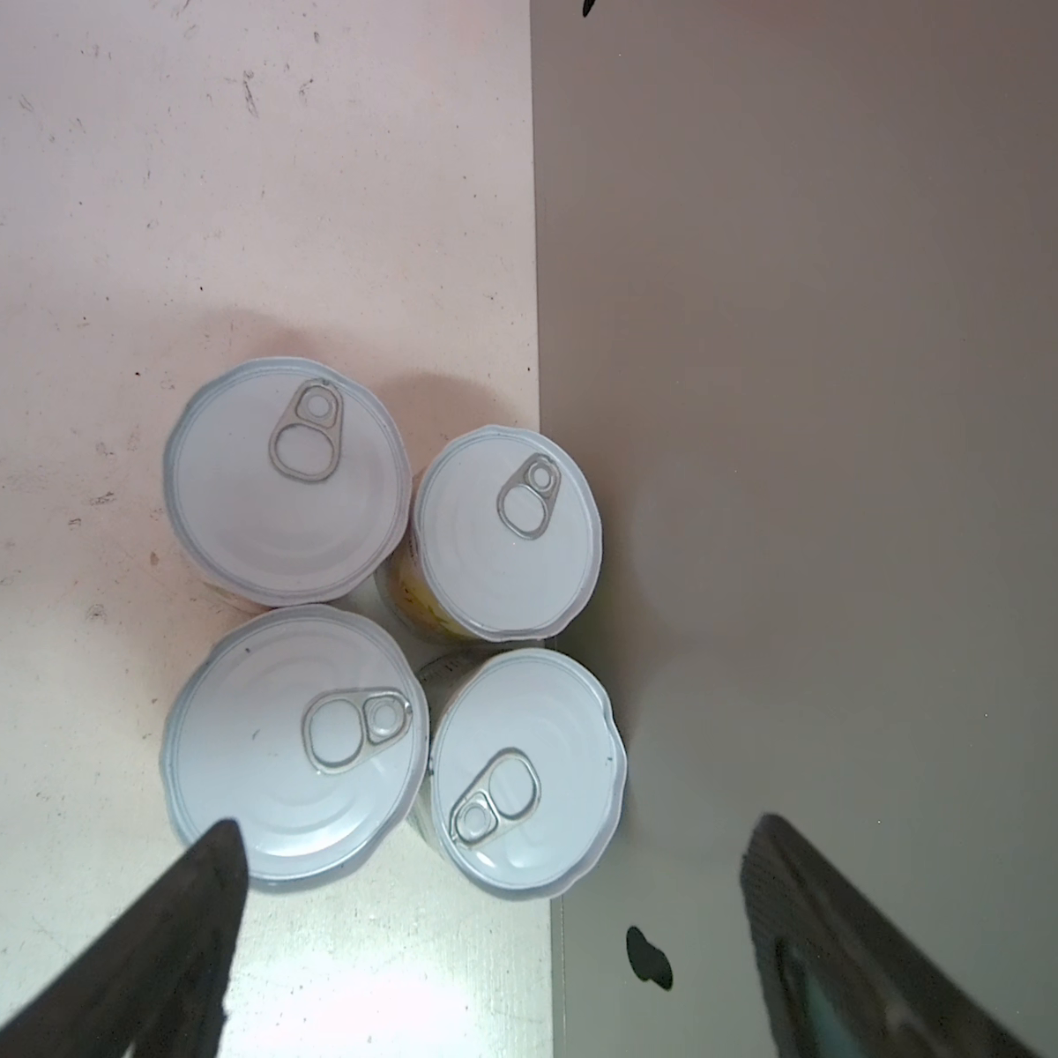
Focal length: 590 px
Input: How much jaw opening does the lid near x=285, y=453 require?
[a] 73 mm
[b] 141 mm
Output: a
